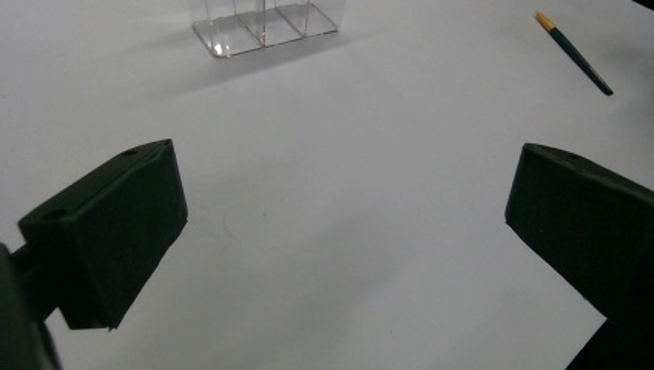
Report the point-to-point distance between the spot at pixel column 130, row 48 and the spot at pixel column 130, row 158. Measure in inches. 9.5 inches
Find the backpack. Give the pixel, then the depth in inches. I'd need a view that shows the backpack, and this one doesn't.
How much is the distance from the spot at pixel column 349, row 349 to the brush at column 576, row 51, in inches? 15.8 inches
